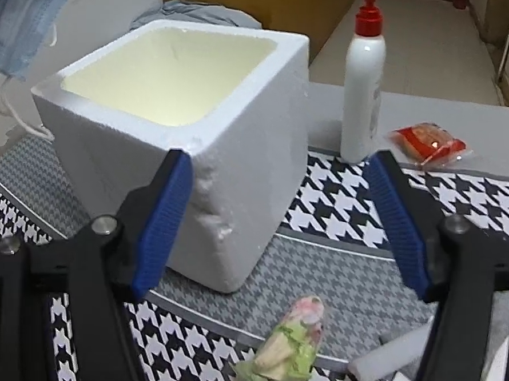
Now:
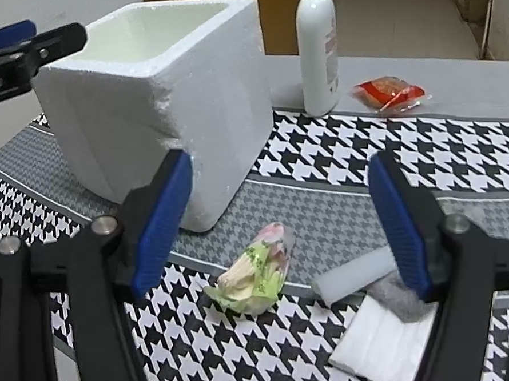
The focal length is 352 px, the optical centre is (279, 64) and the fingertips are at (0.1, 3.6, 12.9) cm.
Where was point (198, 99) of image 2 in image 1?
[243, 166]
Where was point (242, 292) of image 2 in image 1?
[275, 371]
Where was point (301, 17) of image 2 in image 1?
[352, 58]
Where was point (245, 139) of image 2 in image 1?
[281, 195]
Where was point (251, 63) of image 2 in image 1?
[296, 111]
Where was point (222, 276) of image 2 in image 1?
[254, 353]
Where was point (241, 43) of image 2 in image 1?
[290, 93]
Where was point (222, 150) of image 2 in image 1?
[259, 212]
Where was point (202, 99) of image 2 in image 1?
[247, 165]
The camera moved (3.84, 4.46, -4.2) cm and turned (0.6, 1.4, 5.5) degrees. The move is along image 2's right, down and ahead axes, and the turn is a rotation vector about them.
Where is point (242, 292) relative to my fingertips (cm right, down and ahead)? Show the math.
In image 1: (275, 371)
Lens distortion: too large to triangulate
Depth by eye ≈ 19.7 cm
Right of the camera ≈ -2.4 cm
Down from the camera ≈ 15.2 cm
Offset = (right, down, depth) - fingertips = (-2.4, 15.2, 19.7) - (0.1, 3.6, 12.9) = (-2.5, 11.6, 6.8) cm
Is that point where the fingertips would close? no
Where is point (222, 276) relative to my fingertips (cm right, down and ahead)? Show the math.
In image 1: (254, 353)
Lens distortion: too large to triangulate
Depth by eye ≈ 20.0 cm
Right of the camera ≈ -3.7 cm
Down from the camera ≈ 14.0 cm
Offset = (right, down, depth) - fingertips = (-3.7, 14.0, 20.0) - (0.1, 3.6, 12.9) = (-3.8, 10.4, 7.1) cm
Is that point where the fingertips would close? no
